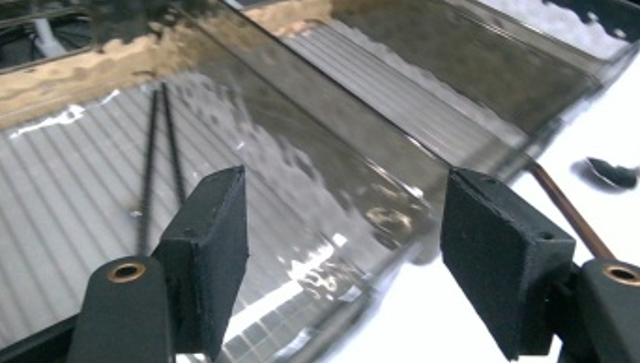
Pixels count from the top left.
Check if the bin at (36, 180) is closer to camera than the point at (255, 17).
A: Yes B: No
A

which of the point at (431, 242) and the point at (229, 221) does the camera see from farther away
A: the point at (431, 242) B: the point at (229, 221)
A

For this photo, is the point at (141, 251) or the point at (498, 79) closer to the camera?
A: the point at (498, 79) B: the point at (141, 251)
B

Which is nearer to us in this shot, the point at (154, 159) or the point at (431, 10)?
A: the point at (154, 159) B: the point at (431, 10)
A

